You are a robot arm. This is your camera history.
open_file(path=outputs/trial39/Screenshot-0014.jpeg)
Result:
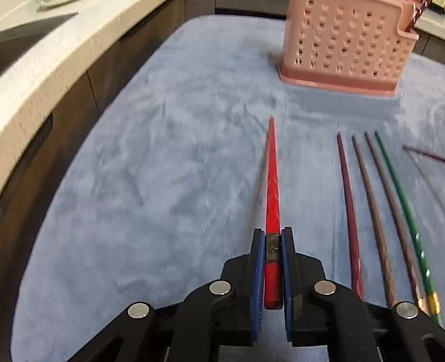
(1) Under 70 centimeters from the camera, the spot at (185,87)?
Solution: yep
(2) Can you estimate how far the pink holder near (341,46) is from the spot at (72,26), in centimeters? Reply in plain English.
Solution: Roughly 41.1 centimeters.
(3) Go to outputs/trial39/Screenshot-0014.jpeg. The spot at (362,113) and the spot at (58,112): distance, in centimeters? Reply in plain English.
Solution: My estimate is 39.4 centimeters.
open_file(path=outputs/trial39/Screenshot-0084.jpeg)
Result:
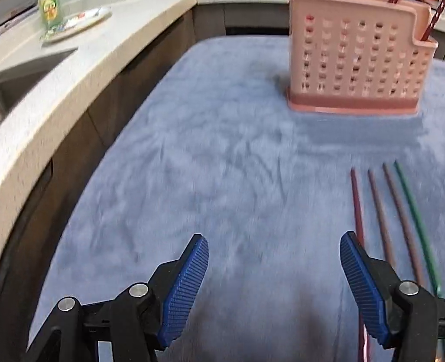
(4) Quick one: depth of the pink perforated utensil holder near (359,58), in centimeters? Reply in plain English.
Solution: It's about 24.4 centimeters away.
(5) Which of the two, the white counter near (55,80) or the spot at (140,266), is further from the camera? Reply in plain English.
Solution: I think the white counter near (55,80).
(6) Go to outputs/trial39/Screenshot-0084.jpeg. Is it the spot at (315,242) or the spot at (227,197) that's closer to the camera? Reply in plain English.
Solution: The spot at (315,242), it seems.
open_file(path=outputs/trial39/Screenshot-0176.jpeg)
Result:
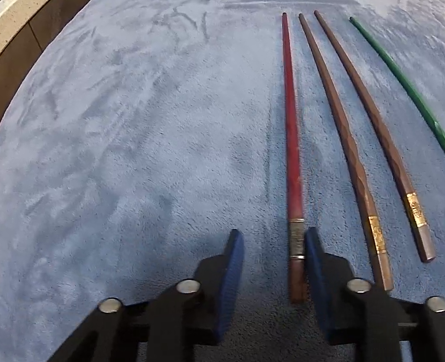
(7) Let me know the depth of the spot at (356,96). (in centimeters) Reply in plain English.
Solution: It's about 15.9 centimeters away.
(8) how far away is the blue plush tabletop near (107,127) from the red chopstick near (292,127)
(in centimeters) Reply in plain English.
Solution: Estimated: 12.2 centimeters.
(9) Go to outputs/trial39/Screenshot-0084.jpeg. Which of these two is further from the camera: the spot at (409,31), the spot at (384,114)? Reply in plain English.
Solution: Probably the spot at (384,114).
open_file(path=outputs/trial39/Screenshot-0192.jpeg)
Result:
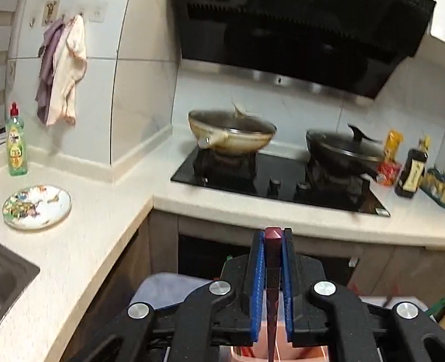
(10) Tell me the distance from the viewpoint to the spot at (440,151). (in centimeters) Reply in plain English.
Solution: Approximately 110.7 centimeters.
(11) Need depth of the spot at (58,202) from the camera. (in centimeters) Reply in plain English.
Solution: Its depth is about 59.8 centimeters.
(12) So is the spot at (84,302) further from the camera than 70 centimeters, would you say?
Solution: nope
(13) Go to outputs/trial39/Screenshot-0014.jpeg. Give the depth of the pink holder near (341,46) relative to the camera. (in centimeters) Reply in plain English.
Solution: I'd estimate 28.0 centimeters.
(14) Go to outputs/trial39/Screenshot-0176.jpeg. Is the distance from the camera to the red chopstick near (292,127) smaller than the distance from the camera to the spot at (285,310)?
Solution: nope
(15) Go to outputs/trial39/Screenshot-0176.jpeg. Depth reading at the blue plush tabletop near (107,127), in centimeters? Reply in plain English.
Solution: Estimated at 16.8 centimeters.
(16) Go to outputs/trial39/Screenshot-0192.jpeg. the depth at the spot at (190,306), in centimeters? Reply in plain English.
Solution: It's about 7.4 centimeters away.
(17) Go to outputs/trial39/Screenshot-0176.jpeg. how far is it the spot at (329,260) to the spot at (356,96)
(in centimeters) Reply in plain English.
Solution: About 12.2 centimeters, straight-line.
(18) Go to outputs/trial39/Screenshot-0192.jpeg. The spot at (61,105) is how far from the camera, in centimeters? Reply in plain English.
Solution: About 63.6 centimeters.
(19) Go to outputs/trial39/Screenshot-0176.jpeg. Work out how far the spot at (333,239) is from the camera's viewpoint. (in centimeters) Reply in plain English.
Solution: 12.0 centimeters from the camera.
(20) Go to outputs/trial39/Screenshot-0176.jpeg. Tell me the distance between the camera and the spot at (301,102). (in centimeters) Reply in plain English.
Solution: About 16.0 centimeters.
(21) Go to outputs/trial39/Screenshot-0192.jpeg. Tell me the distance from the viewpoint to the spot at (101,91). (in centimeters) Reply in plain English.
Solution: The depth is 66.0 centimeters.
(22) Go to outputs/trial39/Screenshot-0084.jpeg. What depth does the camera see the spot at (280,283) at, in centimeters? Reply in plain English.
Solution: The depth is 18.7 centimeters.
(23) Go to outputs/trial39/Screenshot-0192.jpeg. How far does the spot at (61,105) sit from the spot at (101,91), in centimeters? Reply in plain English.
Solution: Somewhere around 12.9 centimeters.
